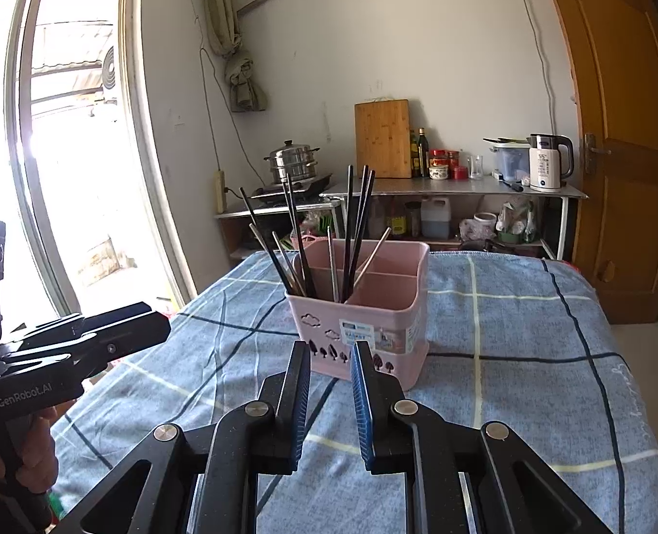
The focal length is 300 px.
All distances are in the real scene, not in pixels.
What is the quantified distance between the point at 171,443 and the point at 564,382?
0.367 m

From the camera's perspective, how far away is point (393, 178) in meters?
1.525

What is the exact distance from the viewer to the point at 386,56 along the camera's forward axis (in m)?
1.313

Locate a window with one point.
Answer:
(63, 145)

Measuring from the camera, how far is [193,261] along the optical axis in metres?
1.456

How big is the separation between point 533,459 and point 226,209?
5.604 feet

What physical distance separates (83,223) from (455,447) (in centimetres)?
412.0

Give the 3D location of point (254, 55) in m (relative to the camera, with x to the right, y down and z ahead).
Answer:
(-0.470, -1.360, 1.523)

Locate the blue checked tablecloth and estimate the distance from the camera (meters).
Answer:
(524, 339), 0.323 meters

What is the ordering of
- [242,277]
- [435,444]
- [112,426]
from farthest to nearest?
[242,277] → [112,426] → [435,444]

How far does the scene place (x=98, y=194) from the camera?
9.156ft

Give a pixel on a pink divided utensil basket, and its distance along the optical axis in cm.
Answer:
(379,315), 27.4 cm

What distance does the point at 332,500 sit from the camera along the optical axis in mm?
197

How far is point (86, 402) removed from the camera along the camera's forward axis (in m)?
0.313

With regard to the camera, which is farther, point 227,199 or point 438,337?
point 227,199

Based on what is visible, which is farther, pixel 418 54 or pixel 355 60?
pixel 355 60

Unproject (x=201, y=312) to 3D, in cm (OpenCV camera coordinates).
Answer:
(-24.4, 8.5, 53.0)

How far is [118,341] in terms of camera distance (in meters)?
0.123

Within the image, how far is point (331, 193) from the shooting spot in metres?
1.296

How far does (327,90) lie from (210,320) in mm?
1522
